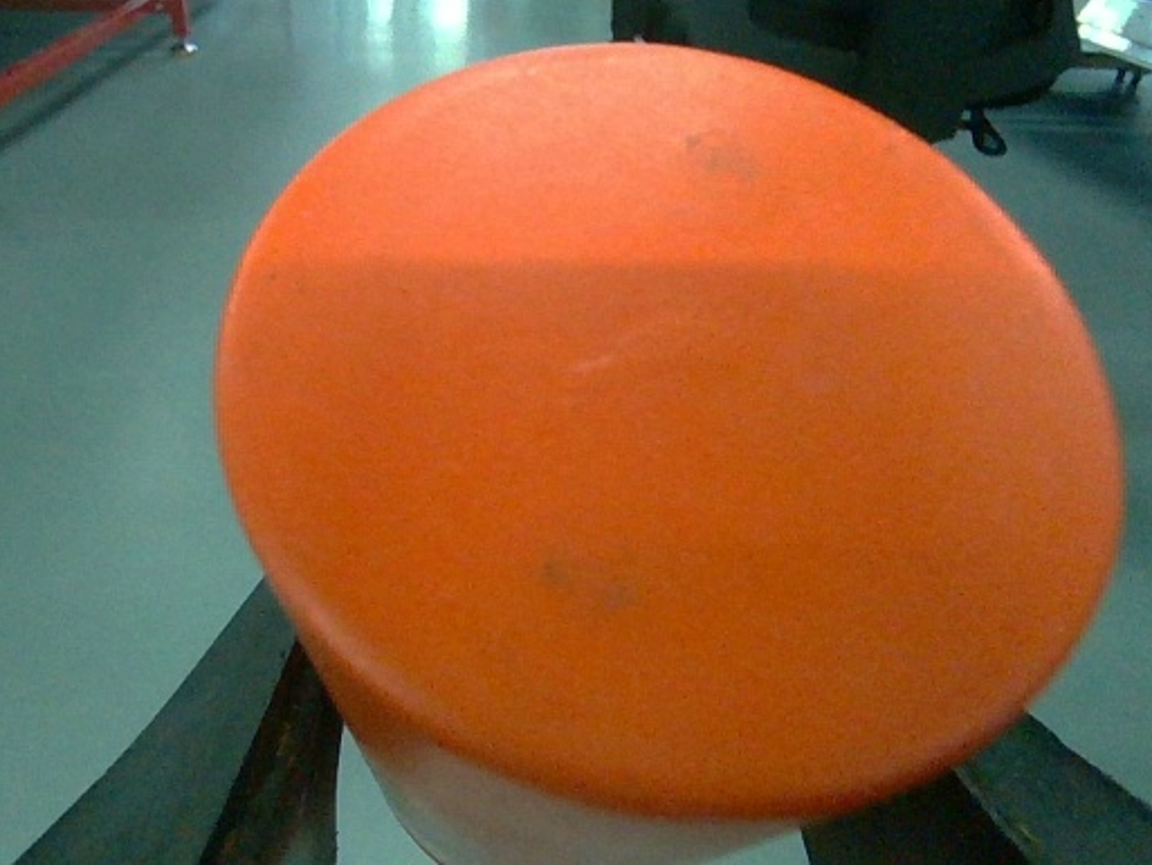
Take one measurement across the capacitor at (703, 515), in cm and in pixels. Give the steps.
True span: about 6.1 cm
Edges: (500, 58), (836, 814)
Span in the image = sqrt((836 - 500)^2 + (814 - 58)^2) = 827 px
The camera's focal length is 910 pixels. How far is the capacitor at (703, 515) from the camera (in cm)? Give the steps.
Distance from the camera = focal length * true span / span in the image = 910 * 6.1 / 827 = 6.7 cm
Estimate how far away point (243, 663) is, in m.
0.07
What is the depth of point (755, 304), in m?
0.07
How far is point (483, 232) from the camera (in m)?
0.07
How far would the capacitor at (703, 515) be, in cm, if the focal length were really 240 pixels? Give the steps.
Distance from the camera = focal length * true span / span in the image = 240 * 6.1 / 827 = 1.8 cm
